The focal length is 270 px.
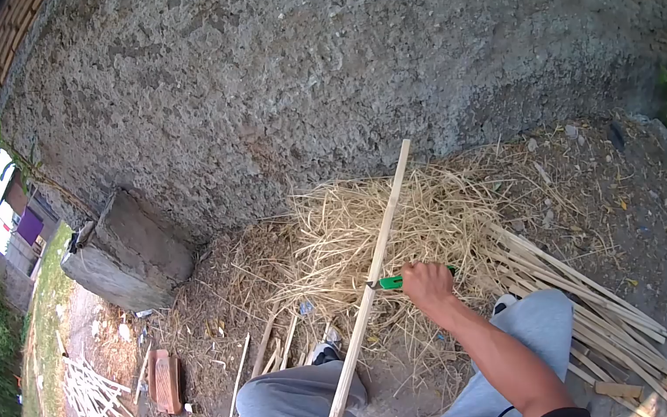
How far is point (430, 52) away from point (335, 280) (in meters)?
0.791

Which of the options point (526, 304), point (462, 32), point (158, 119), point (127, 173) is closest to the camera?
point (526, 304)

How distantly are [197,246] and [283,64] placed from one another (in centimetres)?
97.9

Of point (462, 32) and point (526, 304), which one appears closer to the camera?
point (526, 304)

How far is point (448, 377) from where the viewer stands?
65.2 cm

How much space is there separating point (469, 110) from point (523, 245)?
0.546m

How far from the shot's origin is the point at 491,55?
2.373 ft

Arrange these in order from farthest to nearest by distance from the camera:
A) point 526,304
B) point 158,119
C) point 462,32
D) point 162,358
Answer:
point 162,358 > point 158,119 > point 462,32 > point 526,304

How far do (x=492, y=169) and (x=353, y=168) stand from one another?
0.569m

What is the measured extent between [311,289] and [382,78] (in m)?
0.727

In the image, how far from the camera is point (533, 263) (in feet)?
2.282

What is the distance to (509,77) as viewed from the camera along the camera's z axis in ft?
2.552

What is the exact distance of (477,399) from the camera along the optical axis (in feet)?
1.067

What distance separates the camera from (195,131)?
832 millimetres

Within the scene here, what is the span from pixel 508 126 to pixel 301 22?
93.3cm

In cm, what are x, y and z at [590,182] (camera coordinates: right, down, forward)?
(113.5, -13.7, 79.0)

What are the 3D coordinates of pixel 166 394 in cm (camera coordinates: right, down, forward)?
(-83.4, 86.7, 88.3)

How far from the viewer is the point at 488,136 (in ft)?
3.273

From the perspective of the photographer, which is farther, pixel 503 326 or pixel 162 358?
pixel 162 358

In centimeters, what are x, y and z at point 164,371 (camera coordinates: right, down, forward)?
(-84.5, 76.9, 94.8)

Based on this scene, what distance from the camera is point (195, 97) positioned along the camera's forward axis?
0.748 metres

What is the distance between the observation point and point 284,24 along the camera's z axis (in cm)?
63.3
